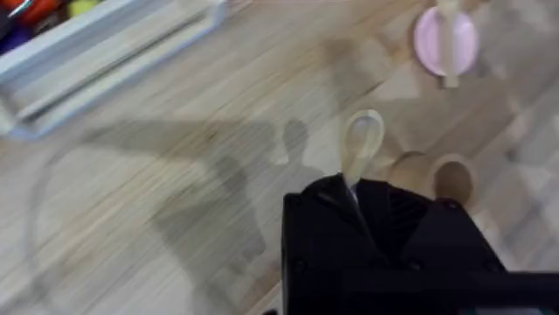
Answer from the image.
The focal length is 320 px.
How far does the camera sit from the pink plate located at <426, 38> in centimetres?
34.9 cm.
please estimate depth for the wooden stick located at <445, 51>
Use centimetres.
34.5 cm.
